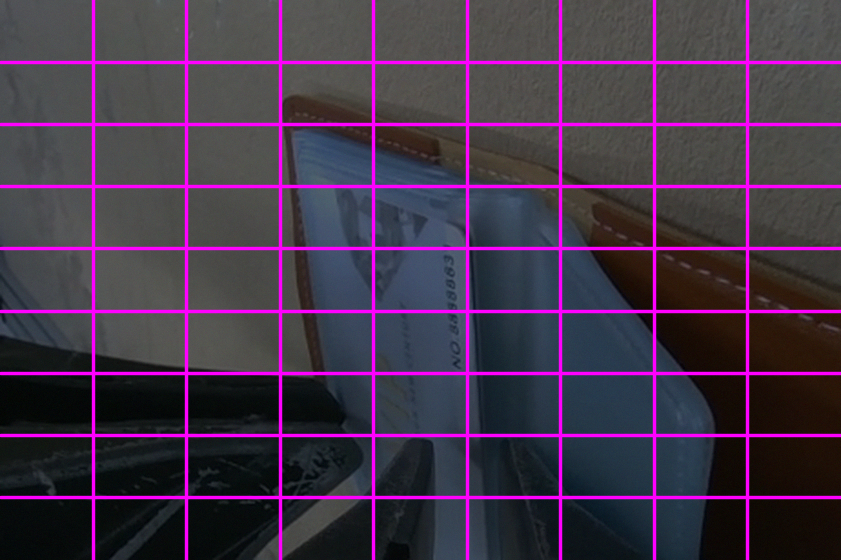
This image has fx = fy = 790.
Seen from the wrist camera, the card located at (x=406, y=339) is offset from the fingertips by one centimetre left.
